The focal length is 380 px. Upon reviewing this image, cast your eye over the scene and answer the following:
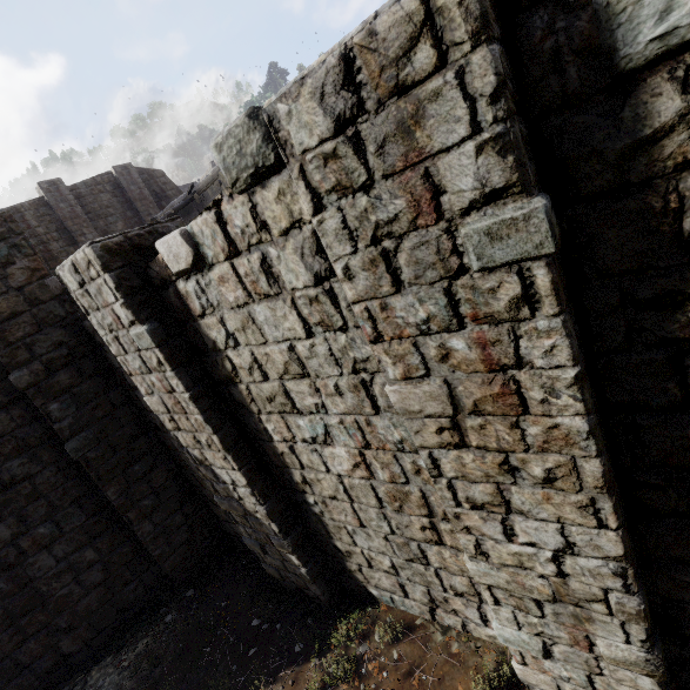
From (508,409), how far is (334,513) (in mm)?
3537

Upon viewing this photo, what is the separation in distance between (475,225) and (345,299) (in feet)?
4.67

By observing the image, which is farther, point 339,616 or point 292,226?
point 339,616

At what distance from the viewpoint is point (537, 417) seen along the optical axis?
7.89 feet

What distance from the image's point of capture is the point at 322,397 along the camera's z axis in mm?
4054

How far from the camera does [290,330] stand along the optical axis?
3.79 meters

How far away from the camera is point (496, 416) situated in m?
2.56

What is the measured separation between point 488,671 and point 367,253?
17.0 ft

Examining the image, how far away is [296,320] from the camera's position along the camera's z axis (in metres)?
3.67

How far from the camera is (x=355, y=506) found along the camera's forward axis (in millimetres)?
4809

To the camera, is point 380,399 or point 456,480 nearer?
point 456,480

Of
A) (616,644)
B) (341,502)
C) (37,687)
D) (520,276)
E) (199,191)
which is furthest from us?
(199,191)

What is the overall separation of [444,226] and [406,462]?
8.47ft

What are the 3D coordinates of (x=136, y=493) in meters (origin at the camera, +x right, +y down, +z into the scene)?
(-4.05, 2.89, 7.23)

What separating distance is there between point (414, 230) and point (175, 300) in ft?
11.2

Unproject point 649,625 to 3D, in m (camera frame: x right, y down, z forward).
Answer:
(2.28, 2.10, 2.76)

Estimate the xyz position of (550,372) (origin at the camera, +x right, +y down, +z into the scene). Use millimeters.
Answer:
(1213, 162, 2216)

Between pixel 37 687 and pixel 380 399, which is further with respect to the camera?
pixel 37 687

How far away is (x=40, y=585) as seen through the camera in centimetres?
654

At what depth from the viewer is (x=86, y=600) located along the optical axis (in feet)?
22.8

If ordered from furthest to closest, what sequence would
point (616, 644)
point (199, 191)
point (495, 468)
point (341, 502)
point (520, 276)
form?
point (199, 191) → point (341, 502) → point (616, 644) → point (495, 468) → point (520, 276)

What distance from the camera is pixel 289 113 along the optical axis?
2.25 meters

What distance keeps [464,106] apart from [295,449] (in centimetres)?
413
